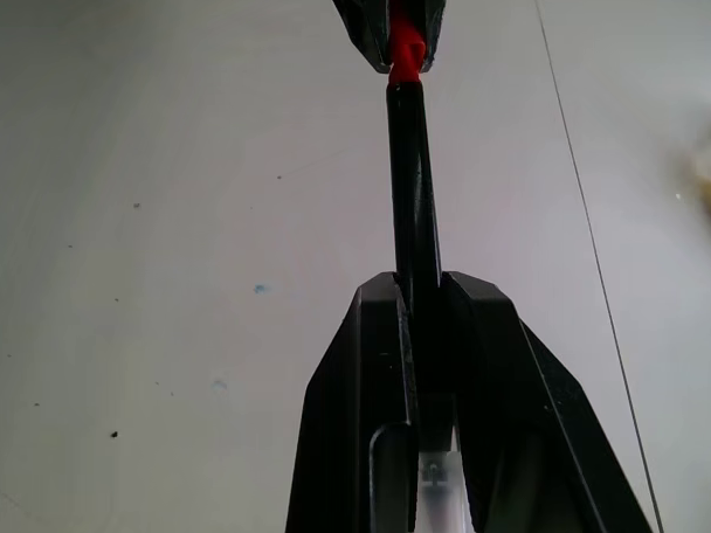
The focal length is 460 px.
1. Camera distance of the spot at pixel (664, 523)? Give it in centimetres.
about 21.8 centimetres
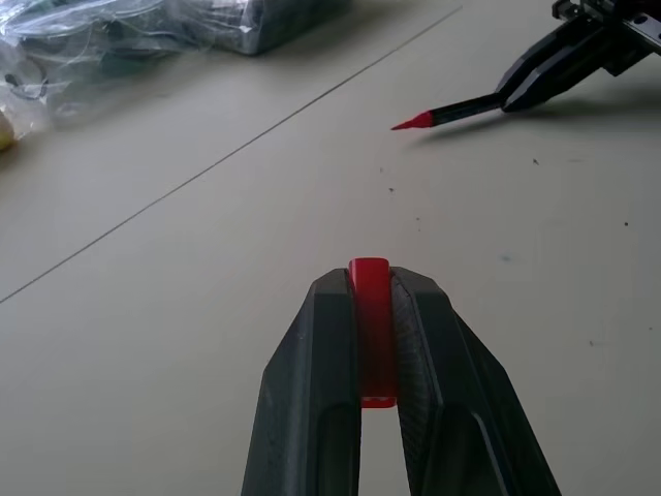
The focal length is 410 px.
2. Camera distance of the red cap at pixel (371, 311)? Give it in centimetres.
about 8.7 centimetres
